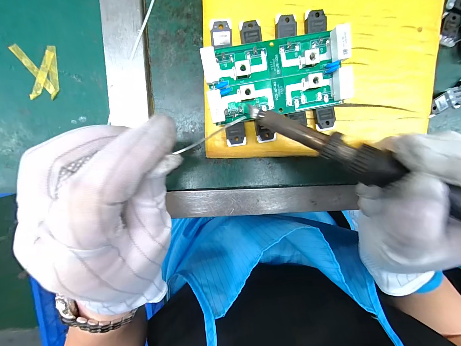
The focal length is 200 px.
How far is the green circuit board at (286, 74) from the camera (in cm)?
15.2
